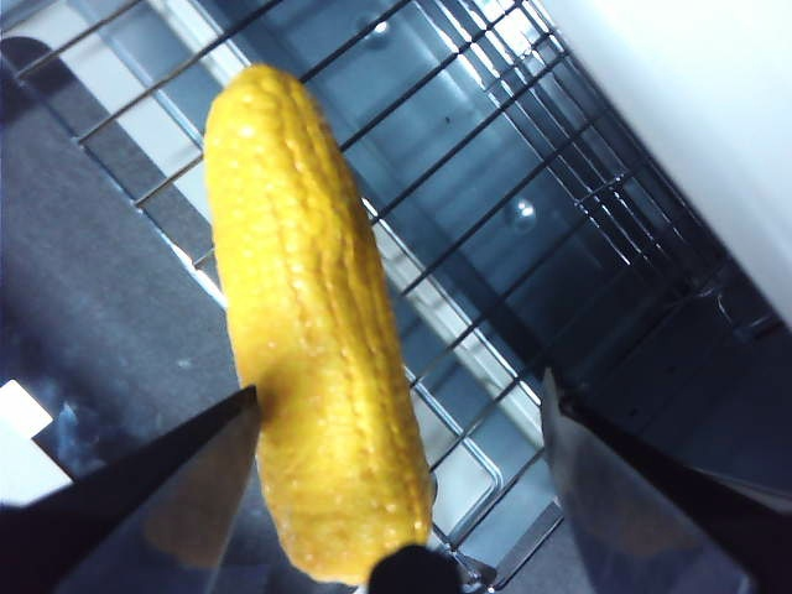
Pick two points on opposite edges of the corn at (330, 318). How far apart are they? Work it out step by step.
Physical size ~ 3.6 cm
Edge pixels: (231, 341), (388, 305)
Size in pixels = sqrt((388 - 231)**2 + (341 - 305)**2) = 161 px
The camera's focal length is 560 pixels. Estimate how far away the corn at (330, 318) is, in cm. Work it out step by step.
Depth = focal length * physical size / size in pixels = 560 * 3.6 / 161 = 12.5 cm
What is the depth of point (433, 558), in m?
0.066
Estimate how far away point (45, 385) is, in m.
0.214
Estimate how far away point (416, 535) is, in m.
0.116
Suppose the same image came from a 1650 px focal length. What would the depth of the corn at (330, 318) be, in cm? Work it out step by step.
Depth = focal length * physical size / size in pixels = 1650 * 3.6 / 161 = 36.9 cm
